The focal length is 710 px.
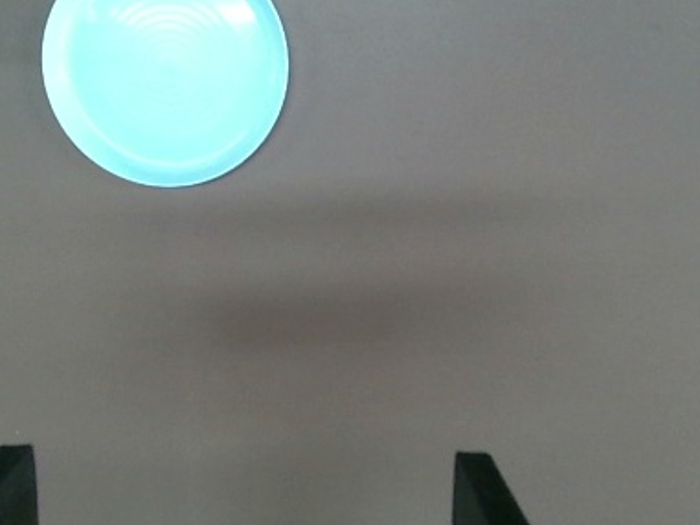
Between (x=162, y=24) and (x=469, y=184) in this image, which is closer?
(x=162, y=24)

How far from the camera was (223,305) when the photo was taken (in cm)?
59.1

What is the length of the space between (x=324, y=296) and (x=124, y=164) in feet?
0.639

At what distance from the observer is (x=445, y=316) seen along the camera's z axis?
609 mm

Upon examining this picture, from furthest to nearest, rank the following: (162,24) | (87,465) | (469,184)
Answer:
1. (87,465)
2. (469,184)
3. (162,24)

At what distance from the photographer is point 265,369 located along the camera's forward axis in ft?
1.998

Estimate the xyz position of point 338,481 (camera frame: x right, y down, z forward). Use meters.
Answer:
(-0.011, 0.193, 0.643)

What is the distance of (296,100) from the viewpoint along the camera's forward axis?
0.552 metres

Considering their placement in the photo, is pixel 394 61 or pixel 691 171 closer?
pixel 394 61

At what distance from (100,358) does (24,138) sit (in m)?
0.193

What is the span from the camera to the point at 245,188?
56.7 centimetres

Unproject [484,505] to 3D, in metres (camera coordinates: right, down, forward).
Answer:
(0.023, 0.042, 0.129)

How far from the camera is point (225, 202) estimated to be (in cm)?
56.9

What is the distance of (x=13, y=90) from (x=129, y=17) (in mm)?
111

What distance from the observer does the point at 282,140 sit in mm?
559

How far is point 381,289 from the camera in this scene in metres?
0.598

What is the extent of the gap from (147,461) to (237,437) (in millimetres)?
83

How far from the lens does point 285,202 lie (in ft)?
1.879

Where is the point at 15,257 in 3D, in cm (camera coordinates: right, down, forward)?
(-27.5, -0.4, 56.7)

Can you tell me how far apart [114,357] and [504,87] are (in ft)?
1.277

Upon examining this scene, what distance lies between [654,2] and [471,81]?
15.3cm

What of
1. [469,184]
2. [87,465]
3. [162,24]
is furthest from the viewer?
[87,465]

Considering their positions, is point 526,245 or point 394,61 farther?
point 526,245
